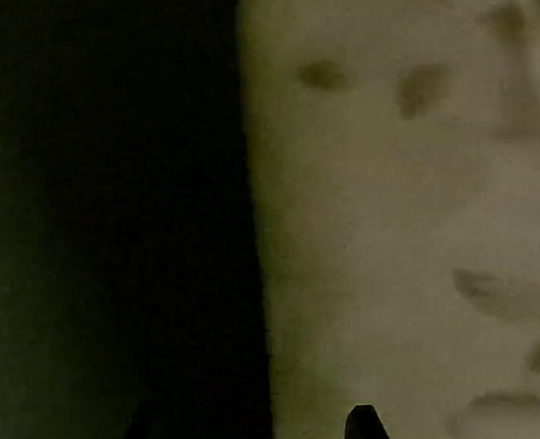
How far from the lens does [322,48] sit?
0.15 metres

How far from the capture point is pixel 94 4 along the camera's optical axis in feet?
0.50

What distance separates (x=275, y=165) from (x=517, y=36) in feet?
0.31

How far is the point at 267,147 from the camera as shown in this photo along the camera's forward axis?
0.513ft

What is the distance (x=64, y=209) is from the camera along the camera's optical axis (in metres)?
0.16

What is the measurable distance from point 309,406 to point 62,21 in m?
0.17

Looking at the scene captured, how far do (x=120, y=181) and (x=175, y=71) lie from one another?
4.4 centimetres

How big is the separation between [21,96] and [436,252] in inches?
6.32

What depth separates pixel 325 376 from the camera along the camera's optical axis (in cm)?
15.2

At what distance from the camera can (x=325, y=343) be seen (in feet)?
0.50

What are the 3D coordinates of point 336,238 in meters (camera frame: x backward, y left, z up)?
(-0.150, -0.022, -0.006)

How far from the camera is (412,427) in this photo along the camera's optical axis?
0.469 feet

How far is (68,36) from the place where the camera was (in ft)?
0.51

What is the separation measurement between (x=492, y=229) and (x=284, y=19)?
99 millimetres

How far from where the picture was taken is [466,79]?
13.6 cm

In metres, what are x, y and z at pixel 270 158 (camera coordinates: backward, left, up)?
(-0.156, 0.000, 0.021)

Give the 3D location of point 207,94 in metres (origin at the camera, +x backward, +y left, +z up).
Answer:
(-0.160, 0.022, 0.045)

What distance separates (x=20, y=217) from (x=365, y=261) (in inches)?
4.99
